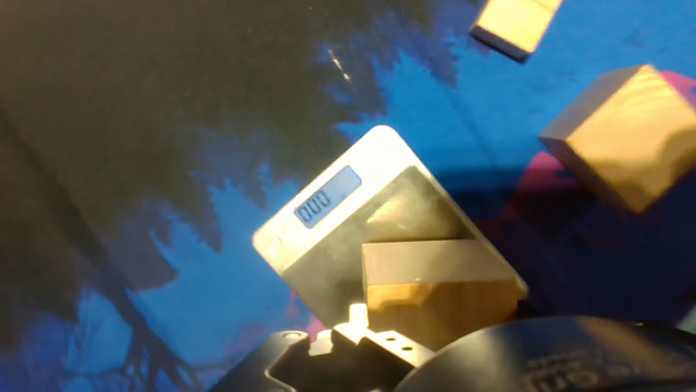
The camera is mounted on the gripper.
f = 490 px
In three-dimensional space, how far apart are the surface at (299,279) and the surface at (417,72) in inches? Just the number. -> 5.3
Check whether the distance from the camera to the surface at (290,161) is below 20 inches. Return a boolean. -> True
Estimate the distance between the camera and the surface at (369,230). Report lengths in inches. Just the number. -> 10.9
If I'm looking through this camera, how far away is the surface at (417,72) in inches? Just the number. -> 10.8
